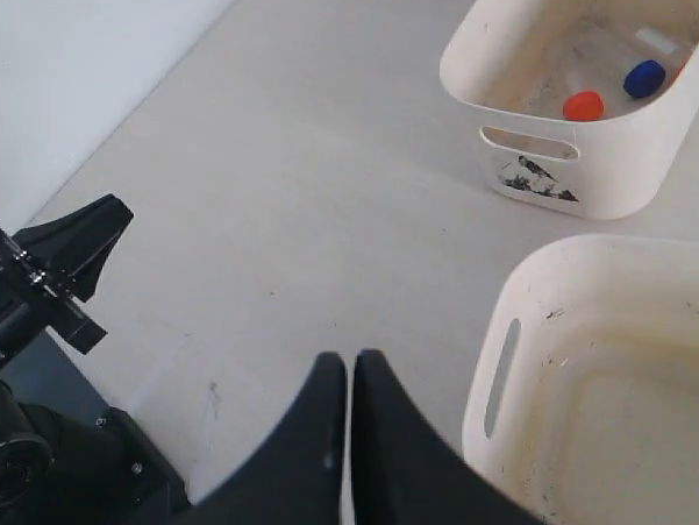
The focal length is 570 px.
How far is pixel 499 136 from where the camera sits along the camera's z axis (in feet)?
1.595

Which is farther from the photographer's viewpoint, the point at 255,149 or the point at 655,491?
the point at 255,149

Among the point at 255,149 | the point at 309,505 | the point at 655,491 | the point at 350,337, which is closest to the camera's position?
the point at 309,505

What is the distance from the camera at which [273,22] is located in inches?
34.85

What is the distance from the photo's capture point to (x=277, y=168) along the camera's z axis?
71.0 centimetres

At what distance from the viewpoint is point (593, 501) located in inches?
15.80

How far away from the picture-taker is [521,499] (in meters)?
0.419

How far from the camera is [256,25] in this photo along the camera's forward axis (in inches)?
35.56

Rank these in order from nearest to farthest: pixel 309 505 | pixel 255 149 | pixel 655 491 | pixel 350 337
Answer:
pixel 309 505 → pixel 655 491 → pixel 350 337 → pixel 255 149

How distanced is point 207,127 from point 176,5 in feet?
0.739

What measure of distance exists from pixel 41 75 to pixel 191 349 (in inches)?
18.66

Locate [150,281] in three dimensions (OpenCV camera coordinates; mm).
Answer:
(-240, 22, 699)

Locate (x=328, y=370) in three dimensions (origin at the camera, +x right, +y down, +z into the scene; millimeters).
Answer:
(-4, 20, 107)

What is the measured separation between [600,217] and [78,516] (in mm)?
525

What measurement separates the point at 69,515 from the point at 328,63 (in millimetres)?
596

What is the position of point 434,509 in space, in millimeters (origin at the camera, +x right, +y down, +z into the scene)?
(10, 28, 67)

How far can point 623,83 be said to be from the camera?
21.88 inches

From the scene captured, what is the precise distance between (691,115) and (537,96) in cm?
15.8

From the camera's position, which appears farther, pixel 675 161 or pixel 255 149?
pixel 255 149

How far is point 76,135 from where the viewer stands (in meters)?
0.869

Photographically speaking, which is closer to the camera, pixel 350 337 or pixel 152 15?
pixel 350 337

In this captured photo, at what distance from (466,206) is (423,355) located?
0.520 ft

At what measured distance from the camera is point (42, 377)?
687 mm
